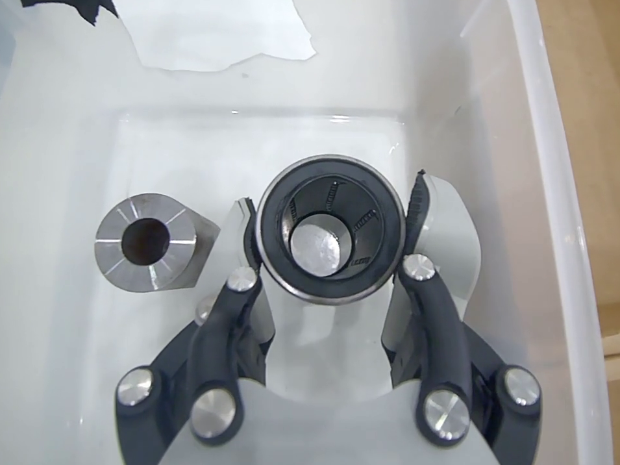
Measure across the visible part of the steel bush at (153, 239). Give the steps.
Physical span ≈ 3.7 cm
Edges: (131, 291), (172, 199)
Span in pixels = √((172 - 131)² + (291 - 199)²) = 101 px
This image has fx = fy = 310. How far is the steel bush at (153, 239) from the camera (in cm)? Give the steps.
Distance = focal length · physical span / span in pixels = 310 · 3.7 / 101 = 11.4 cm
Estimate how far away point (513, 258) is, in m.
0.101
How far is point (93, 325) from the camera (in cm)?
15.3
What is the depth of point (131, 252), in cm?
11.8
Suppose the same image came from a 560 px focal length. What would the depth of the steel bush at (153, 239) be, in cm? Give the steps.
Distance = focal length · physical span / span in pixels = 560 · 3.7 / 101 = 20.5 cm
